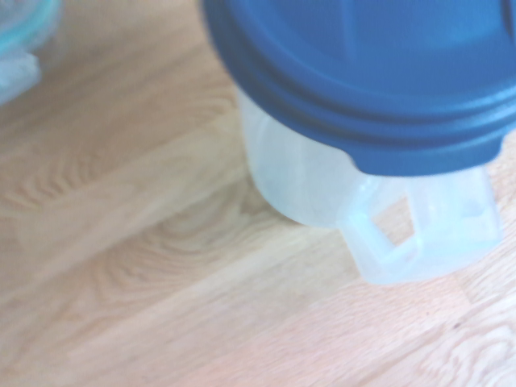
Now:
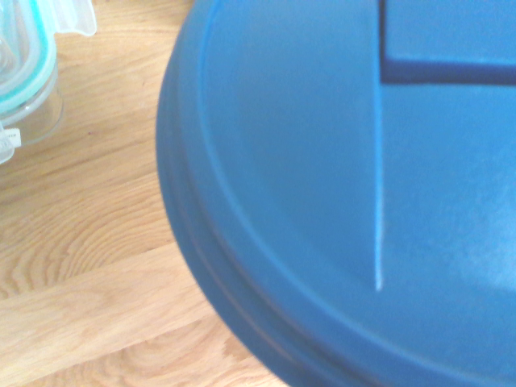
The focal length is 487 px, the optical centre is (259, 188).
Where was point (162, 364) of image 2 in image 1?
[193, 228]
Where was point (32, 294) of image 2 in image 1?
[76, 192]
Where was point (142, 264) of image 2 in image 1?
[161, 156]
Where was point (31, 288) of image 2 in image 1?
[73, 188]
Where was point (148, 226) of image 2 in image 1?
[160, 125]
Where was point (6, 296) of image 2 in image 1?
[52, 198]
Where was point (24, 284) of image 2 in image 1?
[66, 185]
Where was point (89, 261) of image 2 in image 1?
[117, 160]
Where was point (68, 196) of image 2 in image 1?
[87, 109]
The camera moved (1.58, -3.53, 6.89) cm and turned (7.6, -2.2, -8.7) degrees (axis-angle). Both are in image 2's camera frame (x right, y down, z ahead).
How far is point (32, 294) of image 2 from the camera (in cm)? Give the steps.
In image 1: (76, 192)
Lens distortion: small
Without the rotation = (76, 192) rotated by (-7.6, 2.2, 8.7) degrees = (93, 230)
Shift in y = 230 - 294 = -64 px
Pixels from centre = 230 - 188 = 42 px
Depth = (focal length * move down - pixels from centre * move ahead) / shift = (487 * (-3.53) - 42 * 6.89) / (-64) = (-1719.11 - 289.38) / (-64) = -2008.49 / (-64) = 31.4 cm
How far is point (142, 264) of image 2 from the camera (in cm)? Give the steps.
In image 1: (161, 156)
Lens distortion: small
Without the rotation = (161, 156) rotated by (-7.6, 2.2, 8.7) degrees = (181, 208)
Shift in y = 208 - 264 = -56 px
Pixels from centre = 208 - 188 = 20 px
Depth = (focal length * move down - pixels from centre * move ahead) / shift = (487 * (-3.53) - 20 * 6.89) / (-56) = (-1719.11 - 137.8) / (-56) = -1856.91 / (-56) = 33.2 cm
